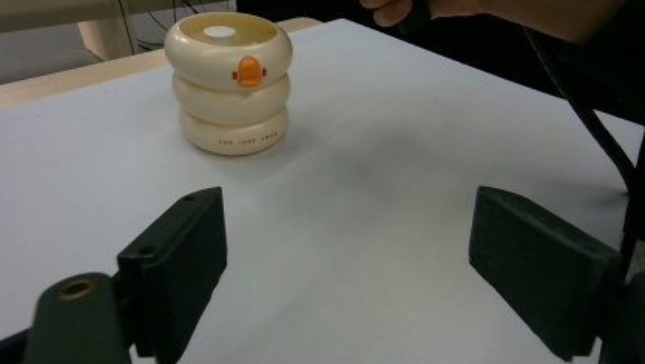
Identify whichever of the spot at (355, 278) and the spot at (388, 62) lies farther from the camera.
spot at (388, 62)
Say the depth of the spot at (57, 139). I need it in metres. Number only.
0.301
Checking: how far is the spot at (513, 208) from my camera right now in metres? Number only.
0.082
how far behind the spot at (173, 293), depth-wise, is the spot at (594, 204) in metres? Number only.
0.250
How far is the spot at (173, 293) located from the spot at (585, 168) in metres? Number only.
0.434
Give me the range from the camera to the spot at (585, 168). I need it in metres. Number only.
0.362
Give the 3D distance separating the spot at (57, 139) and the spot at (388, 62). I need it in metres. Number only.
0.433
